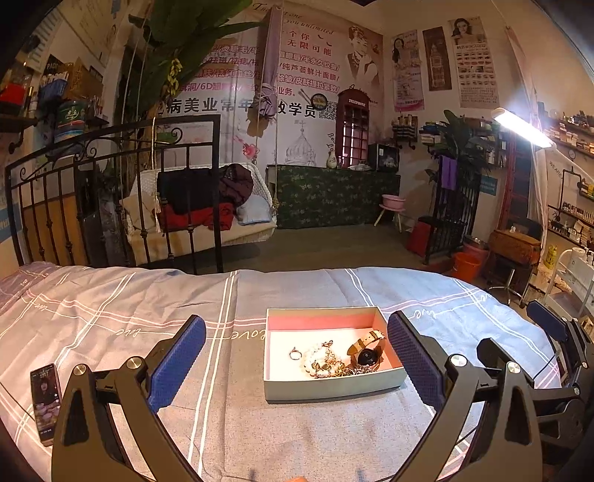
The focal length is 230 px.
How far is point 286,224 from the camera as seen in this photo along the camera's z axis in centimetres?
265.6

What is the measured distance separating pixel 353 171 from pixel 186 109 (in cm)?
222.7

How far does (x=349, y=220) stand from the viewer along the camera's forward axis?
9.679ft

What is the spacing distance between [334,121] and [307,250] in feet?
6.574

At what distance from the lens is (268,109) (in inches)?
84.26

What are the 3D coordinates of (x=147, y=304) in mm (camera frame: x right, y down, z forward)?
(-339, 125, 427)

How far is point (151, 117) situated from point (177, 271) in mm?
1923

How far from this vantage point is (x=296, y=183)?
2537mm

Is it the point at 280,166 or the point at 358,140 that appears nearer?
the point at 280,166

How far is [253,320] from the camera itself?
0.421 metres

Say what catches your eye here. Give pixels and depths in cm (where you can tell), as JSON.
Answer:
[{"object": "open pale box", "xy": [334, 388], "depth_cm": 25.0}, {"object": "watch", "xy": [368, 355], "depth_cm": 32.4}, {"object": "phone", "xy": [46, 402]}, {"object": "ring", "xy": [295, 355]}]

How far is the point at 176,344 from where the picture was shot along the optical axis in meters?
0.081

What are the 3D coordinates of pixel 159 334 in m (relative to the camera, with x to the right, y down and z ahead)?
(-0.260, 0.160, 0.354)

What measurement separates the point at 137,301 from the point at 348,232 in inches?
98.39

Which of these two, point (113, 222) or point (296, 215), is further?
point (296, 215)

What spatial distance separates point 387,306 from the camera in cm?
46.7

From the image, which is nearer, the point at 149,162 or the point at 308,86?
the point at 149,162

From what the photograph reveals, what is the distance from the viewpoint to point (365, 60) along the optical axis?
8.550 ft
